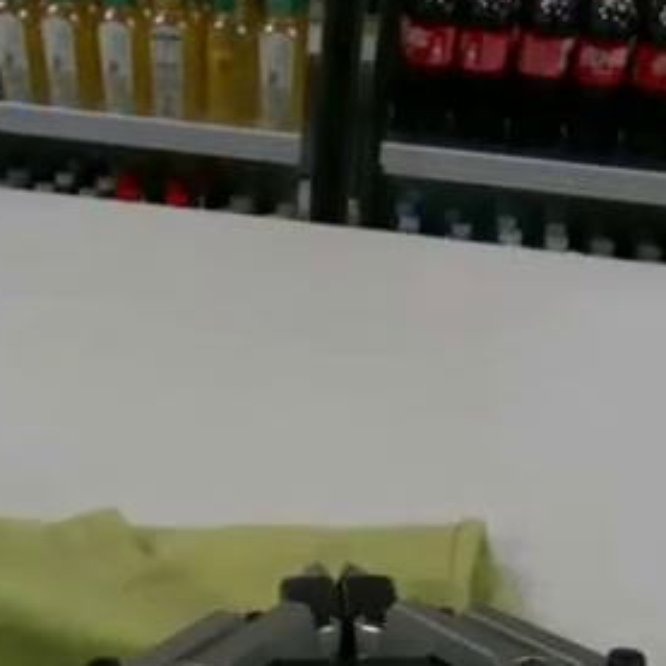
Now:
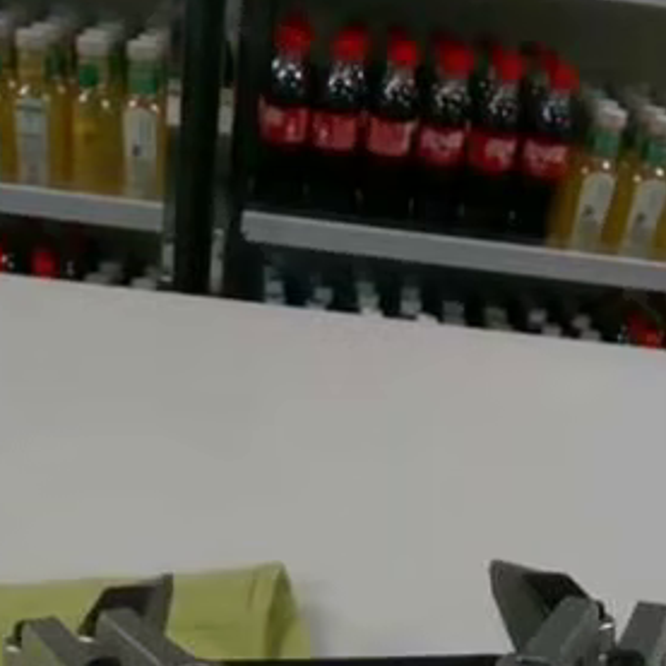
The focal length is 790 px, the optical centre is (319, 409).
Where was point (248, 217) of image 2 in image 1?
[387, 148]
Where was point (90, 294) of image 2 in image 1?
[232, 226]
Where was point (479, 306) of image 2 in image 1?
[632, 243]
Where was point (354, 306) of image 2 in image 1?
[498, 242]
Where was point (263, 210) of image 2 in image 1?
[402, 141]
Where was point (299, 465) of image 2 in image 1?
[478, 410]
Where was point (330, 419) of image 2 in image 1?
[507, 360]
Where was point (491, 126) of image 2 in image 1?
[661, 40]
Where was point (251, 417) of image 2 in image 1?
[420, 356]
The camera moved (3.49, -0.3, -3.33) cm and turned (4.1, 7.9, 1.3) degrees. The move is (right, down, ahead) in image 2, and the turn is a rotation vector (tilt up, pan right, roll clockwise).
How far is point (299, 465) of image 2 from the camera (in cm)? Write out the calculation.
Match in image 1: (478, 410)
Lens distortion: small
With the camera's turn undone = (478, 410) rotated by (-4.1, -7.9, -1.3) degrees = (368, 464)
Shift in x = 368 - 299 = 69 px
Pixels from centre = 368 - 319 = 49 px
Depth = (focal length * move right - pixels from centre * move ahead) / shift = (790 * 3.49 - 49 * (-3.33)) / 69 = (2757.1 - (-163.17)) / 69 = 2920.27 / 69 = 42.3 cm
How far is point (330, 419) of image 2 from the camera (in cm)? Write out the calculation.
Match in image 1: (507, 360)
Lens distortion: small
With the camera's turn undone = (507, 360) rotated by (-4.1, -7.9, -1.3) degrees = (394, 414)
Shift in x = 394 - 330 = 64 px
Pixels from centre = 394 - 319 = 75 px
Depth = (focal length * move right - pixels from centre * move ahead) / shift = (790 * 3.49 - 75 * (-3.33)) / 64 = (2757.1 - (-249.75)) / 64 = 3006.85 / 64 = 47.0 cm
